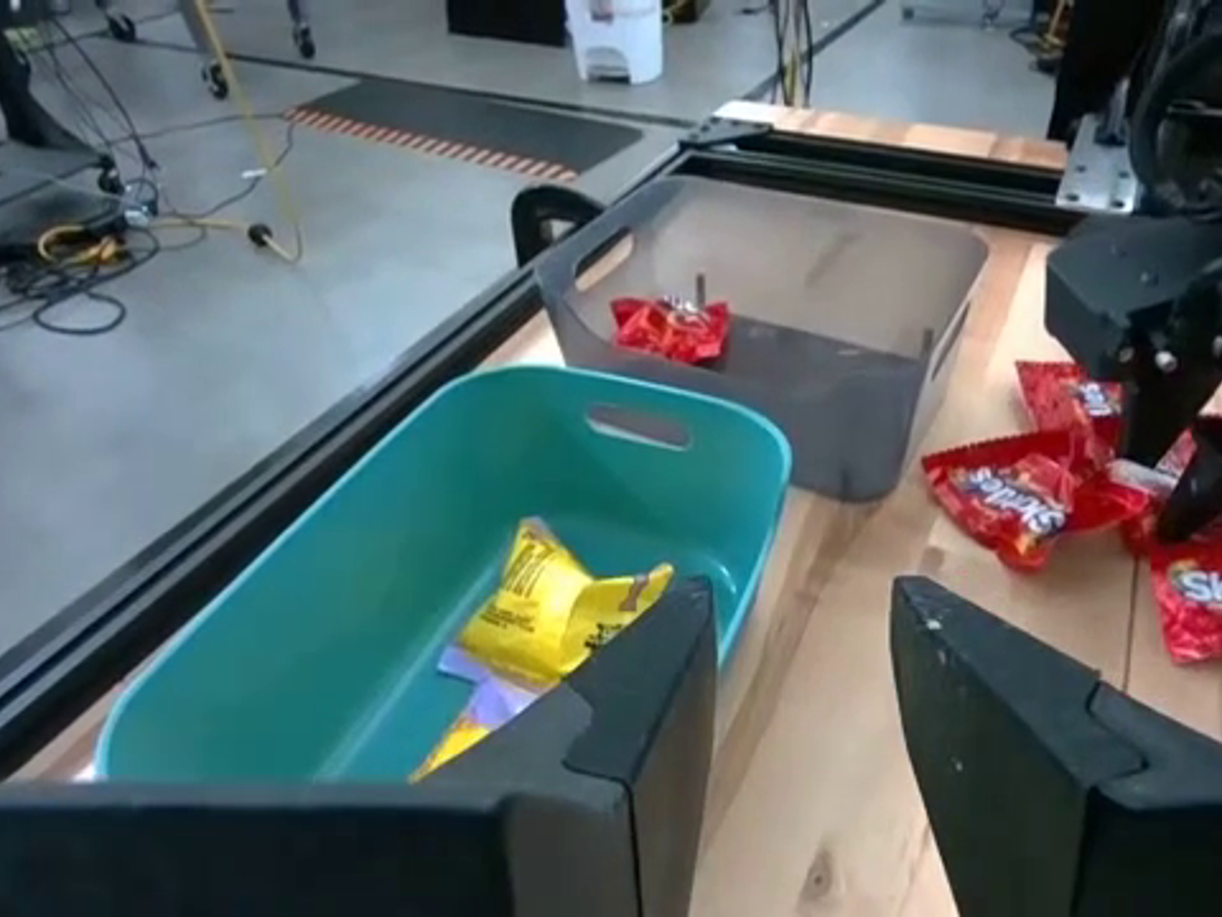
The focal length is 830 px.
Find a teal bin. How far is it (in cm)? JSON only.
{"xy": [291, 691], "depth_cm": 27.3}
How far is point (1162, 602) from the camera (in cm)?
32.5
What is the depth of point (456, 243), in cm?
244.8
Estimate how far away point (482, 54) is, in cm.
382.0
